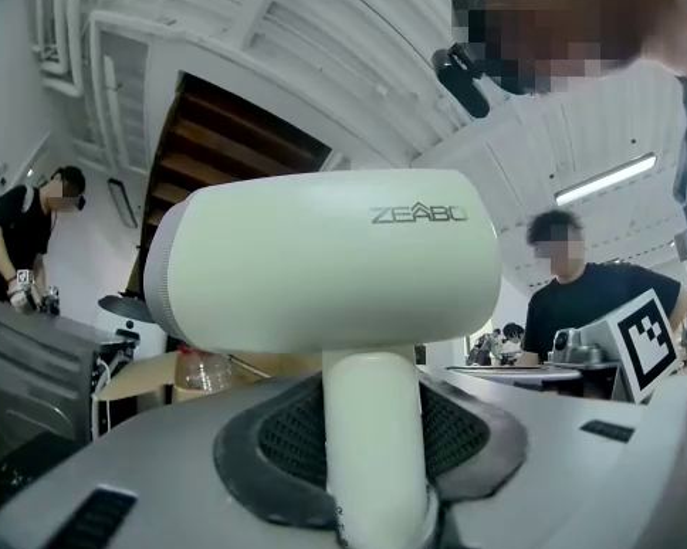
Along the viewing direction, how far away is the hair dryer near column 325, row 261?

2.7 inches

Along the viewing direction, how far away is the surface at column 207, row 212?

3.0 inches

Along the viewing direction, how far away is the surface at column 510, row 178?

67.7 inches

Along the viewing direction, how far away is the surface at column 210, row 146?

53.6 inches

Along the viewing direction, how far away is the surface at column 436, row 321?

2.7 inches

